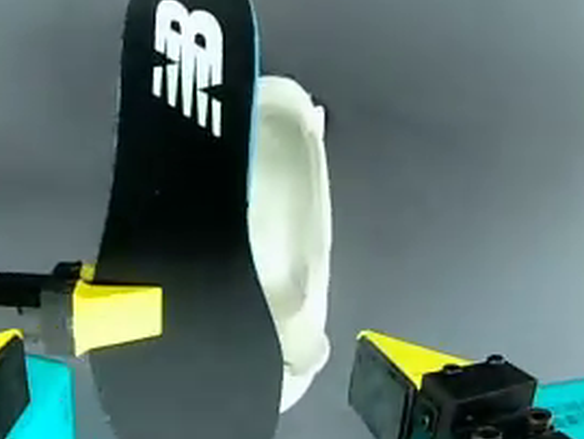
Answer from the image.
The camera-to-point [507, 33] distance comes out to 0.40 metres.
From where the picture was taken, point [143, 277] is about 0.18 metres away.
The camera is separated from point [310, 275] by 0.31 metres.
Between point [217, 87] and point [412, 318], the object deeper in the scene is point [412, 318].
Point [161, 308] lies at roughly 0.19 metres from the camera.
